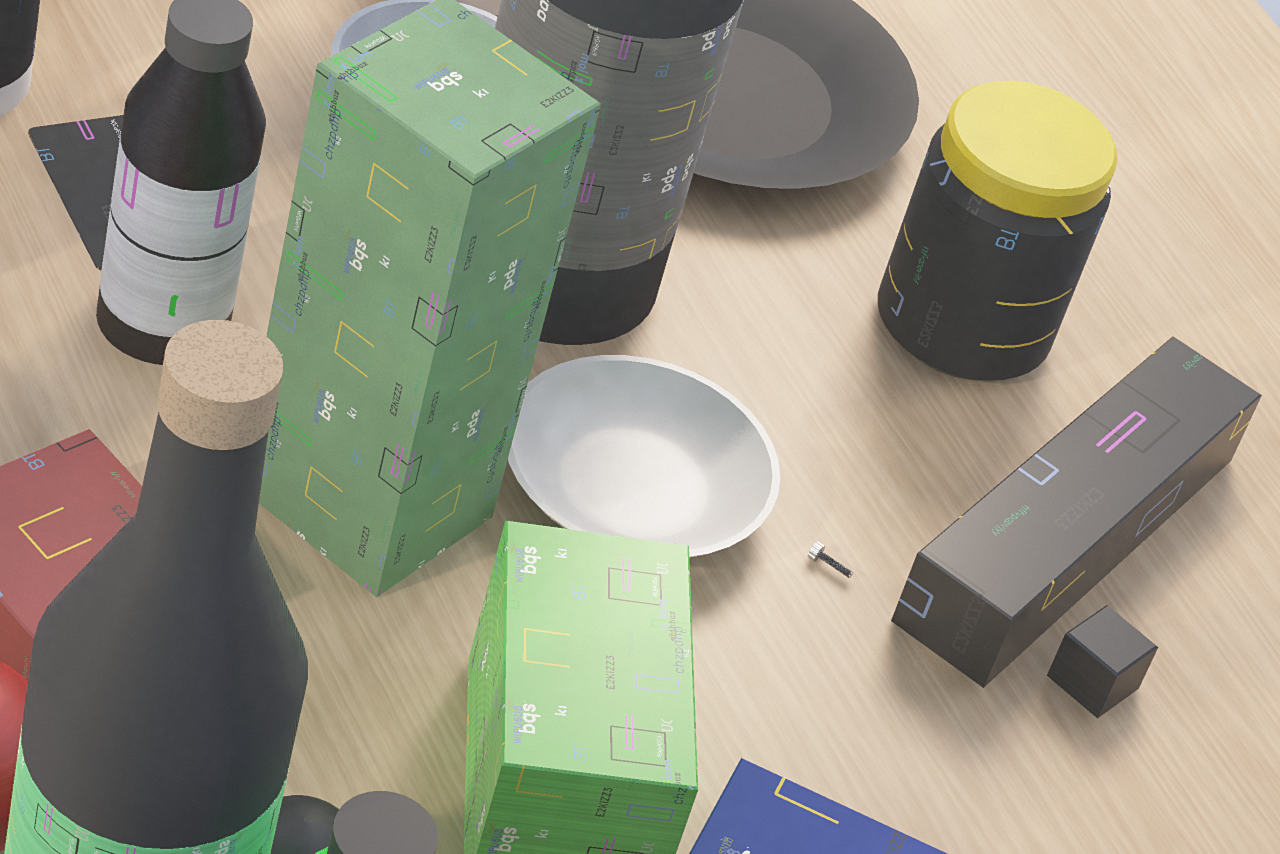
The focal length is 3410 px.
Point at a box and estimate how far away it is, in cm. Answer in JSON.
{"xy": [416, 285], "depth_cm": 113.4}
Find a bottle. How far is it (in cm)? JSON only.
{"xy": [182, 182], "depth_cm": 122.7}
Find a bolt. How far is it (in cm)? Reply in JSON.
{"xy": [820, 554], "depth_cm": 128.6}
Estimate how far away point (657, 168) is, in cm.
129.1
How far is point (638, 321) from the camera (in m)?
1.361
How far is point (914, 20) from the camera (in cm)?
155.1
